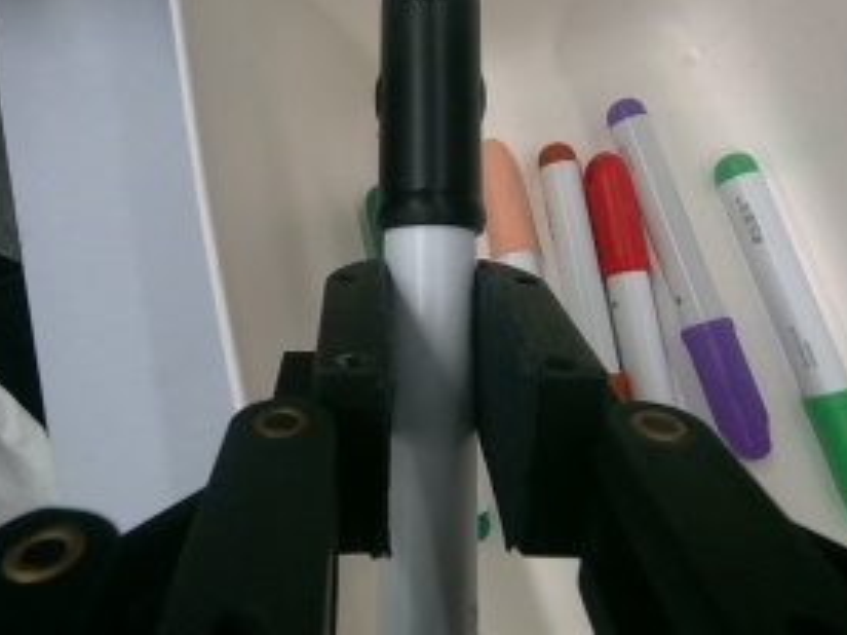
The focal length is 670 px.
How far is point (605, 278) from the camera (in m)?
0.240
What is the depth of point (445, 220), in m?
0.101
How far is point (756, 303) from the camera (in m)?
0.237
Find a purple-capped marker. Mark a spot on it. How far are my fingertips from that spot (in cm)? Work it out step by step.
Where the fingertips would meet: pixel (415, 304), depth ≈ 11.2 cm
Purple-capped marker: pixel (709, 337), depth ≈ 22.5 cm
Forward = object depth - fingertip depth = 22.5 - 11.2 = 11.3 cm
Right of the fingertips ≈ 10.8 cm
Down from the fingertips ≈ 1.8 cm
Total distance = sqrt(forward^2 + right^2 + down^2) = sqrt(11.3^2 + 10.8^2 + 1.8^2) = 15.7 cm
